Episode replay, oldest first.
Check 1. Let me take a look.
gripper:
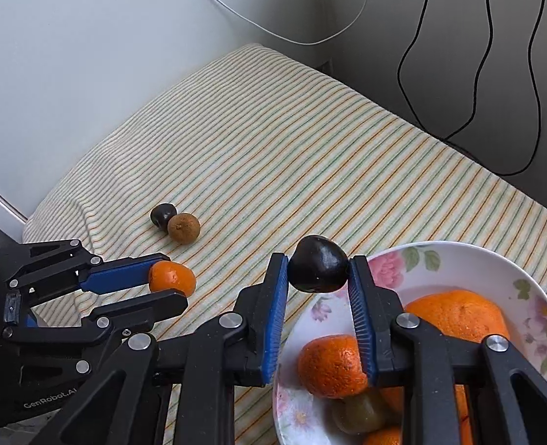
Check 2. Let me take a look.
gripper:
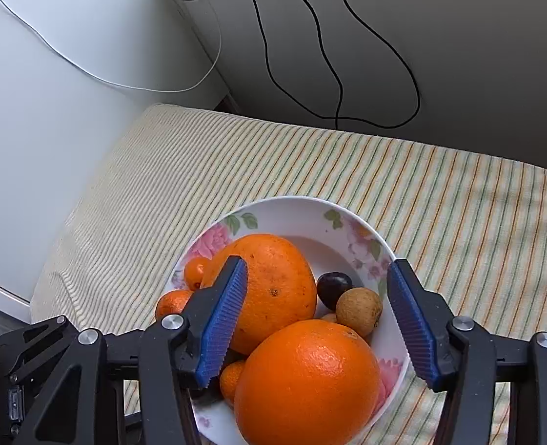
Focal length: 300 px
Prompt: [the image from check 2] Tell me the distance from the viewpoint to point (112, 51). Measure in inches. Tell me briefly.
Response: Depth: 16.2 in.

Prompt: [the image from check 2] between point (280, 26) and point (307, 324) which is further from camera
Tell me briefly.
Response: Looks like point (280, 26).

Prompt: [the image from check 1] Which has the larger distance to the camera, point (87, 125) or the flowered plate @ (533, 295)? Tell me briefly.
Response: Point (87, 125), I'd say.

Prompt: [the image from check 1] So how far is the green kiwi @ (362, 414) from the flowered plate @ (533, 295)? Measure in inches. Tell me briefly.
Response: 4.9 in or so.

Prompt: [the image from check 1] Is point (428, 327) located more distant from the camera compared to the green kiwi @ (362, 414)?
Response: No

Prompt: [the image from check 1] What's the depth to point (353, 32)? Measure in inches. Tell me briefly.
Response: Roughly 16.1 in.

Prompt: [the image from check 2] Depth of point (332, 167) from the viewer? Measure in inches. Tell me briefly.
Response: 9.9 in.

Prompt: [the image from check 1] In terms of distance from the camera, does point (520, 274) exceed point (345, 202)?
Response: No

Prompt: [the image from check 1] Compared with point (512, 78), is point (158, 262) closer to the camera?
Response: Yes

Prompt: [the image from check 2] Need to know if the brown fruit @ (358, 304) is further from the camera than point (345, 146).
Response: No

